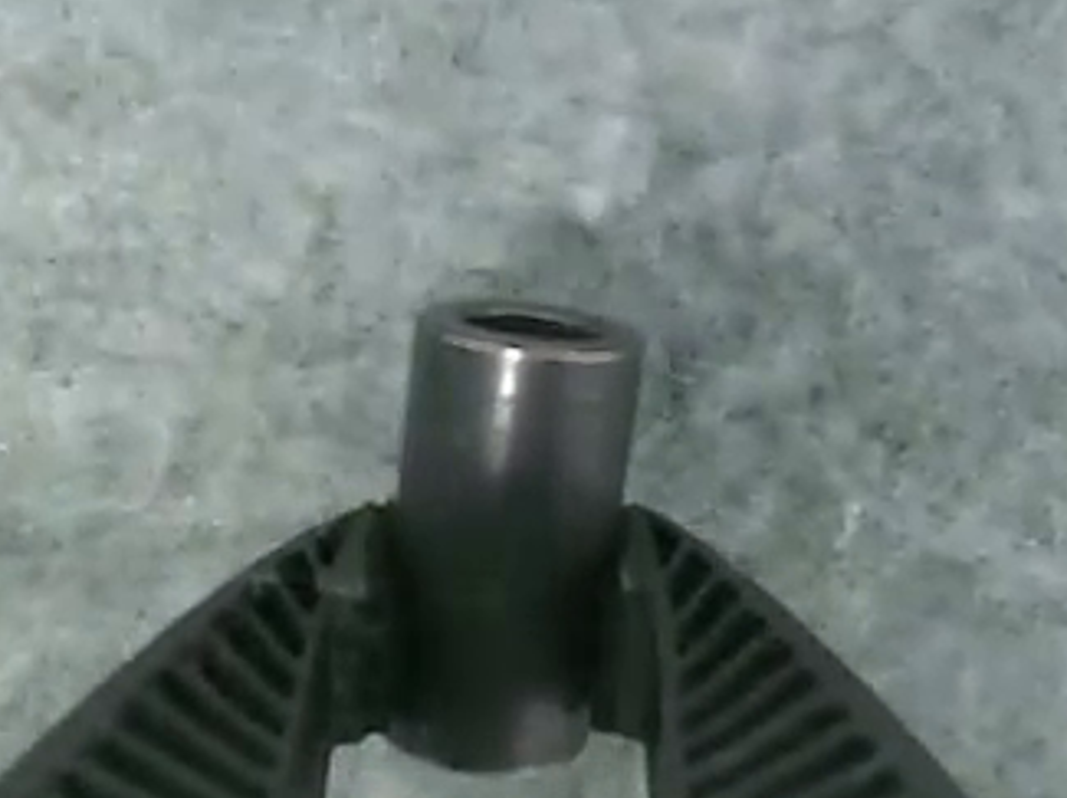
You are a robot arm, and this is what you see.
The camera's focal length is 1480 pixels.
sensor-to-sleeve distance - 12 centimeters
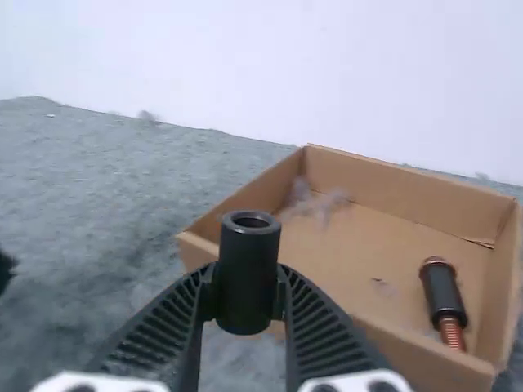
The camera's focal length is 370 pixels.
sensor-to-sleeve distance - 11 centimeters
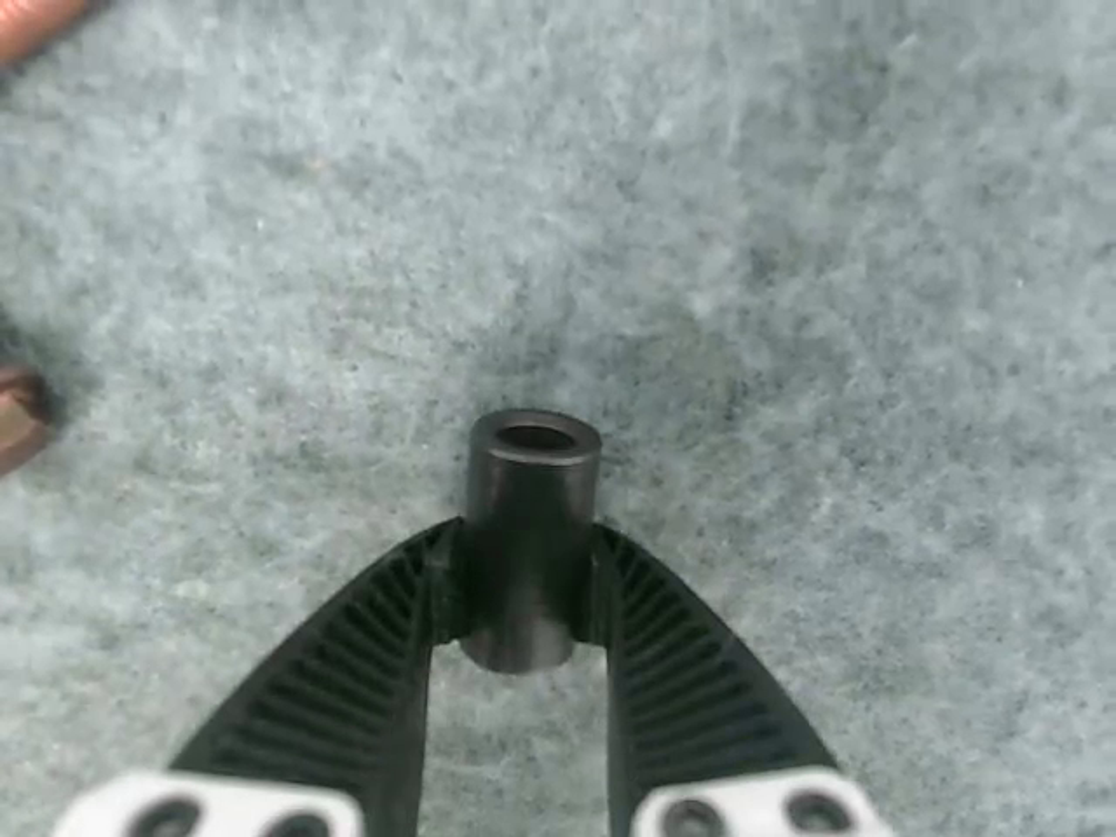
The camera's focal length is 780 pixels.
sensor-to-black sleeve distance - 11 centimeters
